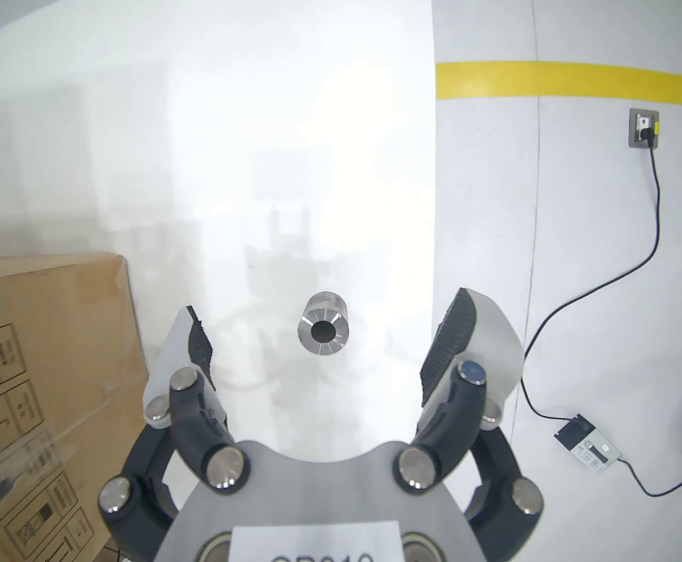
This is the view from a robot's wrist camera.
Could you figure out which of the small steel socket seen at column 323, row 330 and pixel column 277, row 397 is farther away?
pixel column 277, row 397

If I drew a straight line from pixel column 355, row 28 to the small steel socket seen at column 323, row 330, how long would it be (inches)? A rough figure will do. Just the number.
9

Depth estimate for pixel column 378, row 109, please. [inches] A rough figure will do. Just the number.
8

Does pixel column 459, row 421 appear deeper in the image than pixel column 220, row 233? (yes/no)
no

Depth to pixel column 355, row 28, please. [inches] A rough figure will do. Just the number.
7

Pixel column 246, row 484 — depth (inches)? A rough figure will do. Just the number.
2

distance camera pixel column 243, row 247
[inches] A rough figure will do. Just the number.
9

